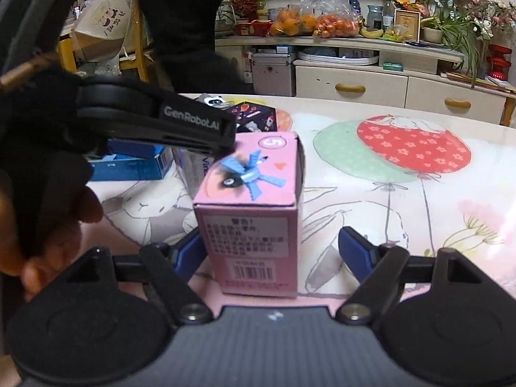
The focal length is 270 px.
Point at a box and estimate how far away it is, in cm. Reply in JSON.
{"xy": [247, 204], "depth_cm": 9.8}
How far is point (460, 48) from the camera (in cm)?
95.9
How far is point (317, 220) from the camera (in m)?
0.187
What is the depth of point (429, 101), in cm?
106.2
